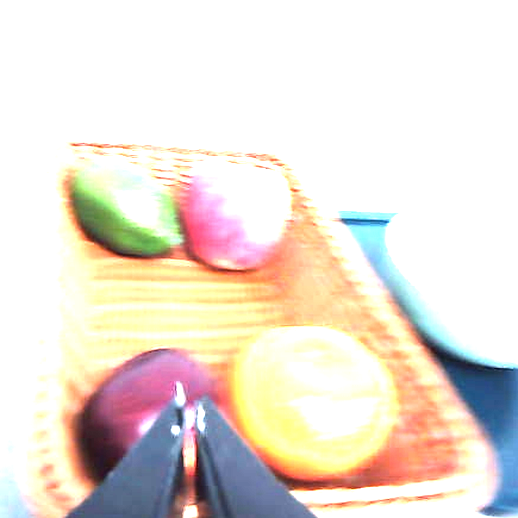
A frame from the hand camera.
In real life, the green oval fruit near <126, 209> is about 0.084m long.
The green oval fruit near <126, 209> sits 0.350m from the camera.
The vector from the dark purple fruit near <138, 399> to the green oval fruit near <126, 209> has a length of 0.160m.
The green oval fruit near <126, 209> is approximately 0.057m in width.
